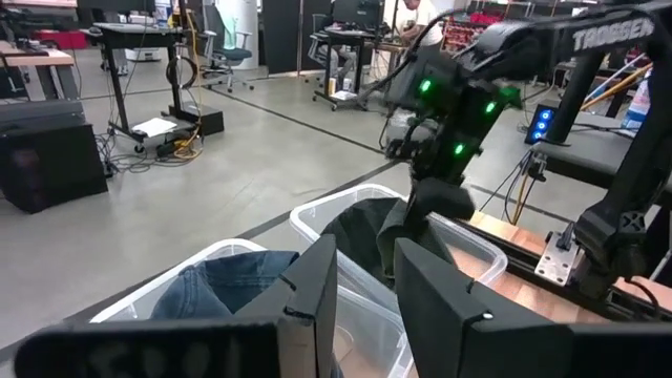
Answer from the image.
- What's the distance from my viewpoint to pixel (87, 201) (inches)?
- About 92.9 in
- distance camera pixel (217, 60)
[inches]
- About 212.8 in
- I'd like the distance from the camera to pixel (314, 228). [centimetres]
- About 51.8 cm
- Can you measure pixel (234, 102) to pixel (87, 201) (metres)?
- About 2.853 m
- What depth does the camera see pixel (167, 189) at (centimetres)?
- About 261.9 cm
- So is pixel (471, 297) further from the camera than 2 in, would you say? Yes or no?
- Yes
